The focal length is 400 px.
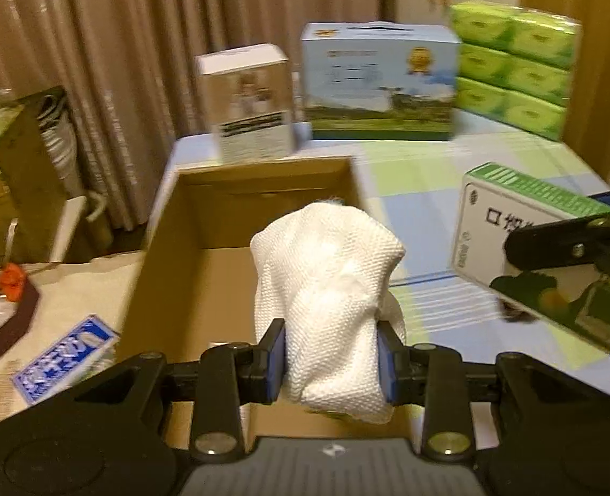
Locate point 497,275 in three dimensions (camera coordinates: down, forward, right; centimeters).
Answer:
(1.4, 17.2, 9.0)

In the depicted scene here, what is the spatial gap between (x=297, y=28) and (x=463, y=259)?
1.435m

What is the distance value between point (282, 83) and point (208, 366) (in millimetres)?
599

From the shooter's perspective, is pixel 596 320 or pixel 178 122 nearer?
pixel 596 320

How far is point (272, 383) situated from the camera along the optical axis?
109mm

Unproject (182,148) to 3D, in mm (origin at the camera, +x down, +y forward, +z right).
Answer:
(-196, 758, -248)

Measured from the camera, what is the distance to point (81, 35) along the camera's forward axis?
3.997 ft

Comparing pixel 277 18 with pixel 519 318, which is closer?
pixel 519 318

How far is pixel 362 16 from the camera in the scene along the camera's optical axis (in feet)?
4.550

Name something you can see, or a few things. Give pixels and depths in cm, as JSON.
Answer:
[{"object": "bunched white cloth", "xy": [327, 288], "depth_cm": 14.4}, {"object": "open cardboard box", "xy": [168, 235], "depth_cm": 41.9}, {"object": "tablecloth", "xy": [429, 169], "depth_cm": 65.2}, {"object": "glossy blue carry-box", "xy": [379, 79], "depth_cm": 65.0}]

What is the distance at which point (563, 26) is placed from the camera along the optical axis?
0.540m

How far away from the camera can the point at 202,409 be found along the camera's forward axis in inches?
2.93

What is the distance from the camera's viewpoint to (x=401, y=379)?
3.92 inches

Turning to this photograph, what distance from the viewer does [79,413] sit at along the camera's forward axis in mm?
65

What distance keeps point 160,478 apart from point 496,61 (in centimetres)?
86.1

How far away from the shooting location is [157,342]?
35.8cm

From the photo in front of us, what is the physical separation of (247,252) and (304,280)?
39.4 cm

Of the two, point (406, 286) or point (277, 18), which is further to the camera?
point (277, 18)
